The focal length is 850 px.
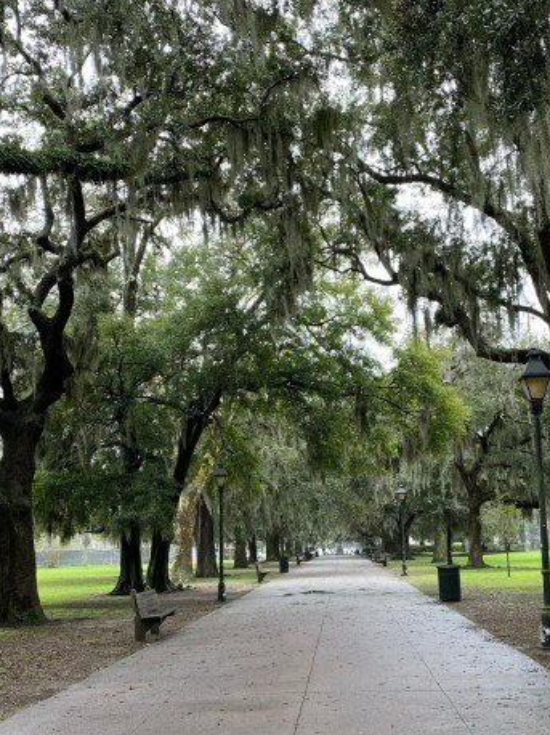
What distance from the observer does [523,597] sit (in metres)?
19.9

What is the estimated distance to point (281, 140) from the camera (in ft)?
43.1

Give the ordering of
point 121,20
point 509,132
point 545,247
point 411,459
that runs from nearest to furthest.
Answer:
point 509,132
point 121,20
point 545,247
point 411,459

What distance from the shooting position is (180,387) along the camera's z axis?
21908 mm

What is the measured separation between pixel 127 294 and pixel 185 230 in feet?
8.87

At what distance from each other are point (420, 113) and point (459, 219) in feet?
15.8

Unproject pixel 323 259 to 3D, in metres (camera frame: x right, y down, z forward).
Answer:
(1.12, -2.43, 19.68)

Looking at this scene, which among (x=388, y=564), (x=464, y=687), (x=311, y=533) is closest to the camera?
(x=464, y=687)

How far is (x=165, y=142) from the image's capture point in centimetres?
1341

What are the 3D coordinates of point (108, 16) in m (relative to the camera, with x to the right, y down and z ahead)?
(-2.15, -4.53, 11.75)

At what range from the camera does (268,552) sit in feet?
206

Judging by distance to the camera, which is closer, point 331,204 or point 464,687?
point 464,687

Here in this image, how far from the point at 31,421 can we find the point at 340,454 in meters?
9.15

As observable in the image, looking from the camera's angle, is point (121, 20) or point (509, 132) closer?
point (509, 132)

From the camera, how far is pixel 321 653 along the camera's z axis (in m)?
10.6

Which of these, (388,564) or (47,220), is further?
(388,564)

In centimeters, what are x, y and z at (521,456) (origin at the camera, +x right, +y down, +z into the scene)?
(998, 360, 3370)

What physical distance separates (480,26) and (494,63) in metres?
0.45

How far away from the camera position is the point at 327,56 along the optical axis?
12864mm

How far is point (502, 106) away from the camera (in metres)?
9.30

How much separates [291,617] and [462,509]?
26.1 m

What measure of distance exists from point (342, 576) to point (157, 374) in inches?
587

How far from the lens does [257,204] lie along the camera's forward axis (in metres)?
14.7
